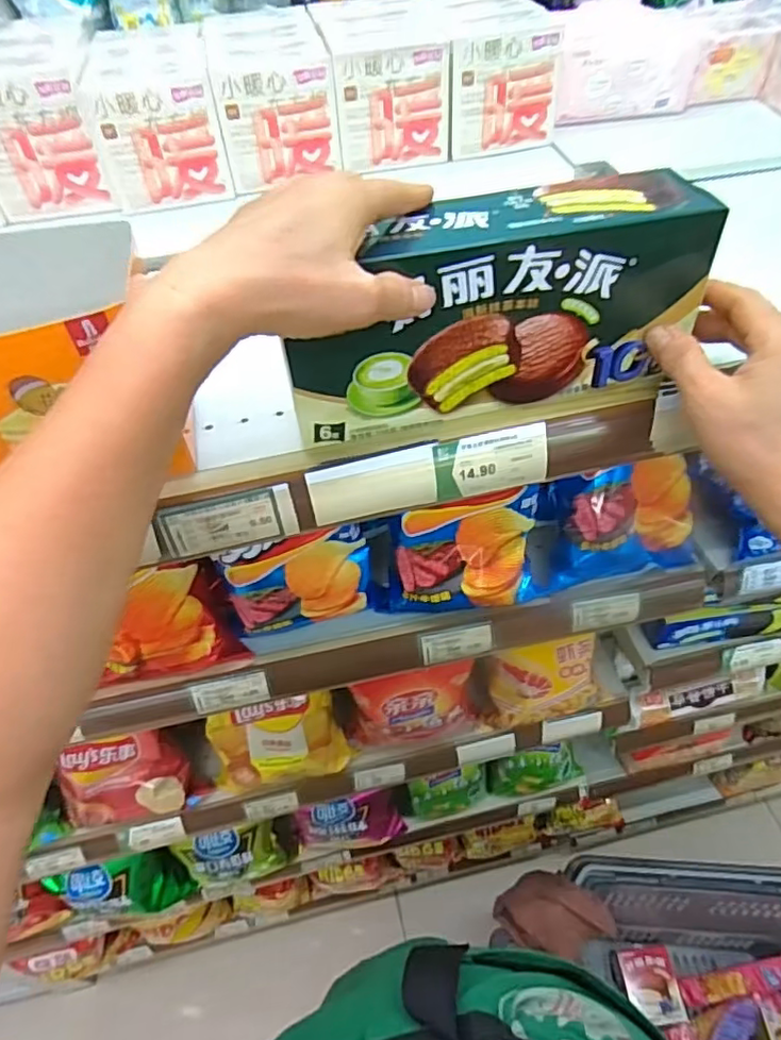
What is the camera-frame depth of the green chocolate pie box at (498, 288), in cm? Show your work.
Opposite edges: (284, 343), (713, 259)
True size across the line of sight ≈ 24.4 cm
Apparent size = √((713 - 284)² + (343 - 259)²) = 437 px
Focal length ≈ 630 px
Distance from the camera = focal length × true size / apparent size = 630 × 24.4 / 437 = 35.2 cm
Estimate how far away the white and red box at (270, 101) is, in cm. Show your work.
Opposite edges: (253, 11), (291, 178)
True size across the line of sight ≈ 17.6 cm
Apparent size = √((291 - 253)² + (178 - 11)²) = 171 px
Distance from the camera = focal length × true size / apparent size = 630 × 17.6 / 171 = 64.8 cm
